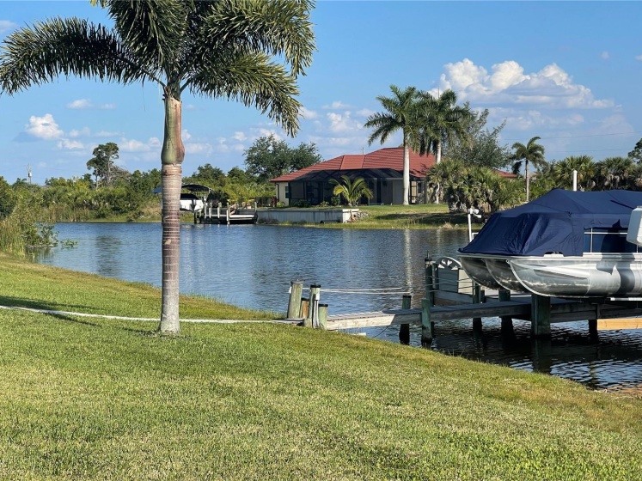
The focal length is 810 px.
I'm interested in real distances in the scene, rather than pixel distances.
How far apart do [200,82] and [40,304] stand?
6711 millimetres

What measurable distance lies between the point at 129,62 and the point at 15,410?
27.5 feet

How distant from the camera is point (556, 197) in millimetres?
19786

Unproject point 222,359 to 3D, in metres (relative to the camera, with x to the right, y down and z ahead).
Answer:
(-1.47, 1.76, 12.00)

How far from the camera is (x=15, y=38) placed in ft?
47.9

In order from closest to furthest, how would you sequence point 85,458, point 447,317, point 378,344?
1. point 85,458
2. point 378,344
3. point 447,317

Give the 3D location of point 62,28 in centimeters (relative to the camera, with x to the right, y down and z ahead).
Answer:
(-467, -383, 1464)

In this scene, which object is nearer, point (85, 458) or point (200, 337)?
point (85, 458)

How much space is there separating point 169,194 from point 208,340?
264 centimetres

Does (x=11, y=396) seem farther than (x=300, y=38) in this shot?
No

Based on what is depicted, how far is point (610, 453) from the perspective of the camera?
7979 mm

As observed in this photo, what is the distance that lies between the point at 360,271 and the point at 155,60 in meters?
24.3

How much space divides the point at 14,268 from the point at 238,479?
80.0 ft

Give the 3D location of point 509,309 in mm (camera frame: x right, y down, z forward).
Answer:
(4916, 1807, 21089)

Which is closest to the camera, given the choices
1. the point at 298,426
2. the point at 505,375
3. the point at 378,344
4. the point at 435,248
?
the point at 298,426

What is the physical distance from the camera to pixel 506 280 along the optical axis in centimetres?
1912

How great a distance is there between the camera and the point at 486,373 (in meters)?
13.6

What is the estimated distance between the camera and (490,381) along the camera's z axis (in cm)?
1255

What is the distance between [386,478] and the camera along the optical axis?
6711mm

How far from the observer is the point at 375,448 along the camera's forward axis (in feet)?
24.6

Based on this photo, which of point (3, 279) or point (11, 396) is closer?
point (11, 396)

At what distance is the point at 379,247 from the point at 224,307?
29.8m

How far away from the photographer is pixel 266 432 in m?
7.88
